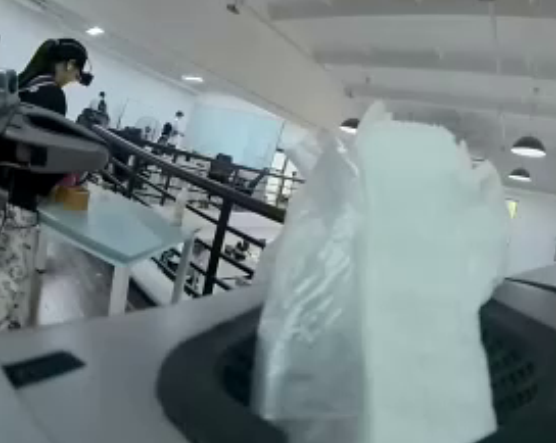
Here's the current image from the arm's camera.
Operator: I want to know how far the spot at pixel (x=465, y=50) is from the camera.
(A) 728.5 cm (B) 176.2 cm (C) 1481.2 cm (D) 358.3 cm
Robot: (D)
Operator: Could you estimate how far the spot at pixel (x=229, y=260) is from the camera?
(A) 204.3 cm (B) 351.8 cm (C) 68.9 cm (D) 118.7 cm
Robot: (A)
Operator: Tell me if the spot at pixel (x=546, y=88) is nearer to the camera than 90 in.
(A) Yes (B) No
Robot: (B)
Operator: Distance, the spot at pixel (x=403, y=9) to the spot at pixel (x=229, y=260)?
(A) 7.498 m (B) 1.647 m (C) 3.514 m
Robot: (C)
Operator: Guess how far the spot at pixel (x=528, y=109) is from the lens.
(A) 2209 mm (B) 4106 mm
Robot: (B)
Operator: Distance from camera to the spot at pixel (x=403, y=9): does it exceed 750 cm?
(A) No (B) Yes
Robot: (A)
